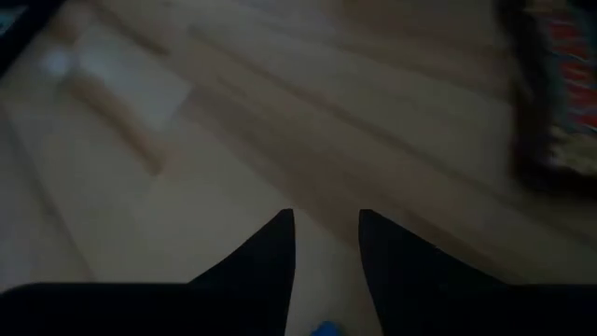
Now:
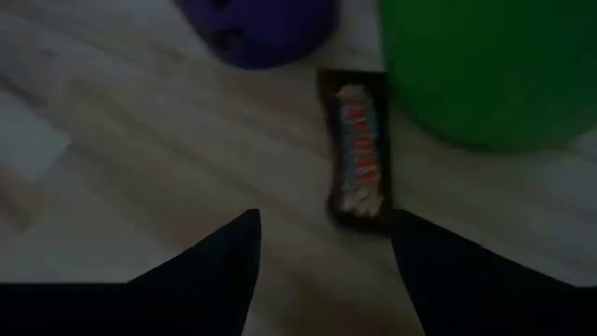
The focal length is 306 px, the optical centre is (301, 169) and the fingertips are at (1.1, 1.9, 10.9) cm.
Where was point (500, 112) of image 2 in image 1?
out of view
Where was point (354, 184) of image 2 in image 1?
[572, 129]
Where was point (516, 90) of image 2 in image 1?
out of view
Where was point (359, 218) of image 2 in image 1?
[584, 178]
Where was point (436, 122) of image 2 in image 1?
out of view
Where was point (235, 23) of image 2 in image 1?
out of view
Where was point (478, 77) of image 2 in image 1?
out of view
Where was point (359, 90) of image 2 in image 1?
[563, 2]
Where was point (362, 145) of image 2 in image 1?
[579, 74]
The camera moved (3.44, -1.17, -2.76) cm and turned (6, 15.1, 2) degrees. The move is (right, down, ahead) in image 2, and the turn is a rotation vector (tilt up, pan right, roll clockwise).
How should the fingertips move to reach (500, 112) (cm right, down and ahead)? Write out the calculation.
Match in image 1: out of view, so can't triangulate
Depth ≈ 11.5 cm
Right of the camera = (x - centre x) * depth / focal length = (500 - 301) * 11.5 / 306 = 7.5 cm
Down from the camera = (y - centre y) * depth / focal length = (112 - 169) * 11.5 / 306 = -2.1 cm
Offset = (right, down, depth) - fingertips = (7.5, -2.1, 11.5) - (1.1, 1.9, 10.9) = (6.4, -4.0, 0.6) cm
Would the fingertips close on that exact spot? no
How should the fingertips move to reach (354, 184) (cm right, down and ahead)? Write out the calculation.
Match in image 1: (572, 129)
Lens distortion: small
Corrected for the turn = (572, 129) rotated by (-6, -15.1, -2) degrees = (451, 159)
Parallax in x = 451 - 354 = 97 px
Pixels from centre = 451 - 301 = 150 px
Depth = (focal length * move right - pixels from centre * move ahead) / parallax = (306 * 3.44 - 150 * (-2.76)) / 97 = (1052.64 - (-414)) / 97 = 1466.64 / 97 = 15.1 cm
Right of the camera = (x - centre x) * depth / focal length = (354 - 301) * 15.1 / 306 = 2.6 cm
Down from the camera = (y - centre y) * depth / focal length = (184 - 169) * 15.1 / 306 = 0.7 cm
Offset = (right, down, depth) - fingertips = (2.6, 0.7, 15.1) - (1.1, 1.9, 10.9) = (1.5, -1.2, 4.2) cm
Would the fingertips close on that exact spot? no
